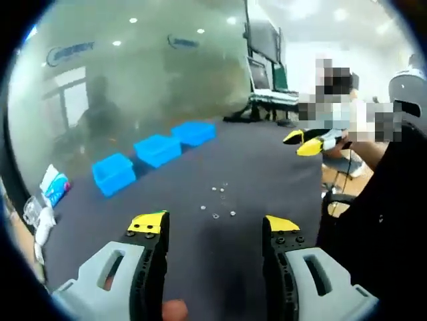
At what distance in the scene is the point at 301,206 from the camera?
0.217 m

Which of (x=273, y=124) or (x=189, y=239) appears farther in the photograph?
(x=273, y=124)

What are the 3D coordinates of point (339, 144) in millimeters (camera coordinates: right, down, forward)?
(294, -24, 249)

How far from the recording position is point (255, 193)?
0.272 metres

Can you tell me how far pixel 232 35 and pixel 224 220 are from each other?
134.1 cm

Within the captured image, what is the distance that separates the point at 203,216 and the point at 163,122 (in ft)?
1.927

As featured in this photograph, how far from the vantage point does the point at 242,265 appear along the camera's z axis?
0.143m

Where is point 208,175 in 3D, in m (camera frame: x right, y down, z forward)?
(-0.023, 0.051, 0.345)

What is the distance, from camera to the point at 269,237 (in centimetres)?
7.4

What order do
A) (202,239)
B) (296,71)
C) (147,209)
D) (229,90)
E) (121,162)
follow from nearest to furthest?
(202,239) < (147,209) < (121,162) < (229,90) < (296,71)

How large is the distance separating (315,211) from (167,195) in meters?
0.303

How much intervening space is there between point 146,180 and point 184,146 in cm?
21.9

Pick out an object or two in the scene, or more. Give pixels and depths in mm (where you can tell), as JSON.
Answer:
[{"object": "blue-and-white packet", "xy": [54, 187]}, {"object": "frosted glass wall", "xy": [133, 73]}, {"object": "dark table", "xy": [267, 167], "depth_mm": 352}]

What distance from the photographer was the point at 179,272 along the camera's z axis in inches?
5.37

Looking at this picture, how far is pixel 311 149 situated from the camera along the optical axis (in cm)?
23.8

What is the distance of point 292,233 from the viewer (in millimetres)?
72

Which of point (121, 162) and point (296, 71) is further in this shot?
point (296, 71)

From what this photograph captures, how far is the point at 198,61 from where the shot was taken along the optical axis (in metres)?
0.742
